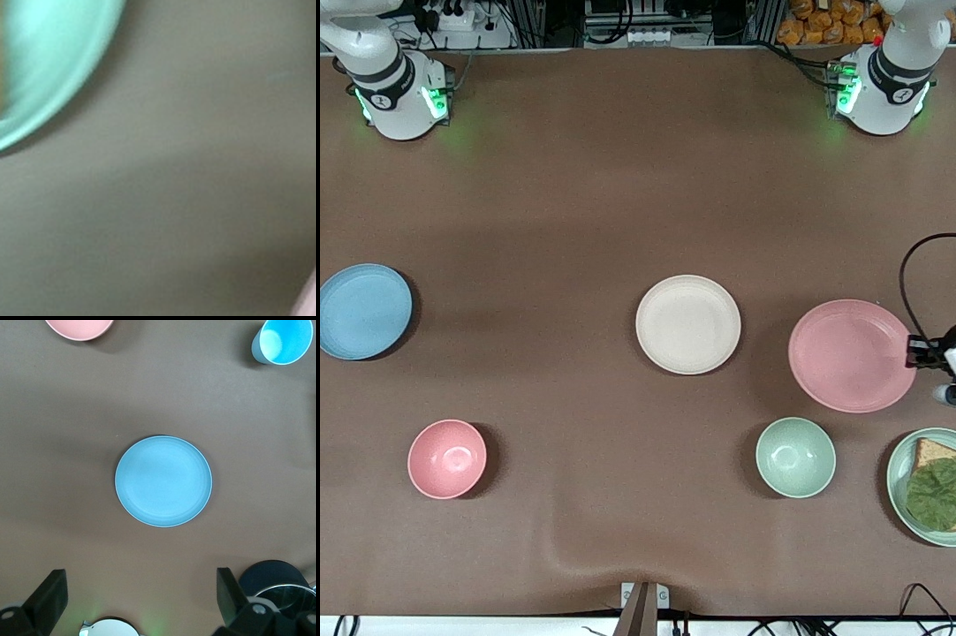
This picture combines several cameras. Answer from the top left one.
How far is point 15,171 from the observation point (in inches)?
11.96

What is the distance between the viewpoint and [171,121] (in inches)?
11.84

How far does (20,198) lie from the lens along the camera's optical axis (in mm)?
305

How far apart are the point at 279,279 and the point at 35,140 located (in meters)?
0.128

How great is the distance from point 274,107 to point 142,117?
60 millimetres

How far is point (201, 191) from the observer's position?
30.3 centimetres

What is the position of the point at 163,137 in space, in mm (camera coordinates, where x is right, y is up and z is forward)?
(4, 9, 301)

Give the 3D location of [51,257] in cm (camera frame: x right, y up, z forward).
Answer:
(-4.8, -4.6, 30.6)

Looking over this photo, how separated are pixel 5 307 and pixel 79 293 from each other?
1.32 inches

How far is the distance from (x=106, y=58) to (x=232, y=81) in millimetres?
56

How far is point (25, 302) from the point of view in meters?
0.308

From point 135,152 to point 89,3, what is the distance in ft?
0.212

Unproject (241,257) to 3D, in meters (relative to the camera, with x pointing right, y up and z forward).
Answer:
(0.040, -0.048, 0.305)

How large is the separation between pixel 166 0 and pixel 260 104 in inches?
2.38

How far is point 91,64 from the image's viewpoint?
0.930 ft

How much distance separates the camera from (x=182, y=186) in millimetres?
303

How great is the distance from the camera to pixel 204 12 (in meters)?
0.297

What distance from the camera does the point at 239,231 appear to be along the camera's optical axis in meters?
0.304
